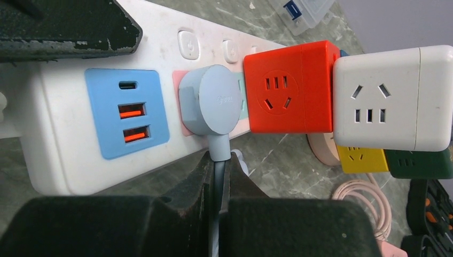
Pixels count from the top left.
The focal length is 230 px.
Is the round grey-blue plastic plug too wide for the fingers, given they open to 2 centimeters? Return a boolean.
True

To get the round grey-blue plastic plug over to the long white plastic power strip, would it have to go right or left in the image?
Left.

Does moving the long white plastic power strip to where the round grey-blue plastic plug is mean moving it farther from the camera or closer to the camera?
Farther.

